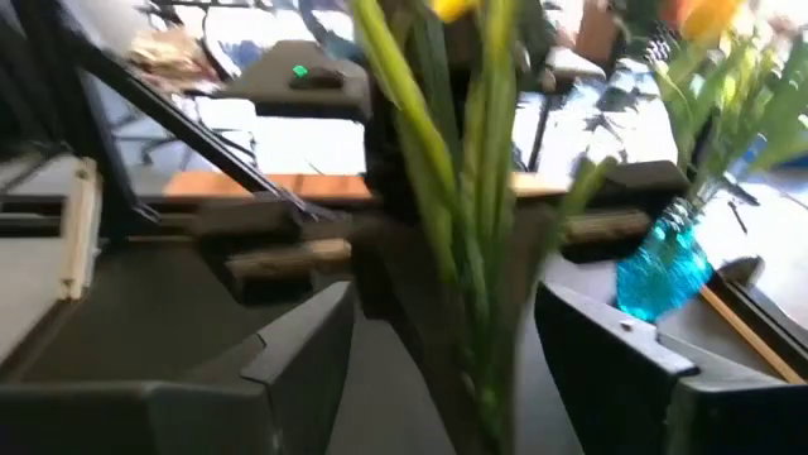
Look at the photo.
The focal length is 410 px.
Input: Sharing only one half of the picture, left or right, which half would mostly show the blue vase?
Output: Right.
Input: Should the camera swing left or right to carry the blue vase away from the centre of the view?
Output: Left.
